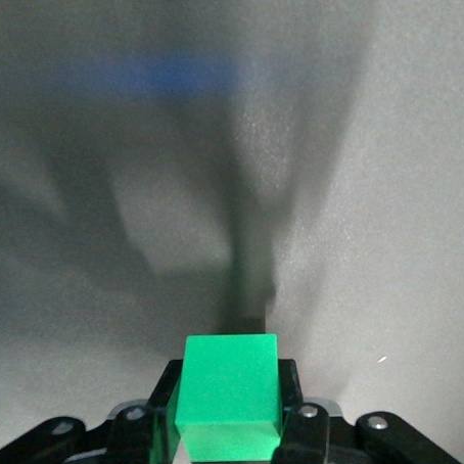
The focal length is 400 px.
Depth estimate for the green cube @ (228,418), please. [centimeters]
12.4 cm from the camera.

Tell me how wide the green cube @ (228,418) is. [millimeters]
Approximately 33 mm.

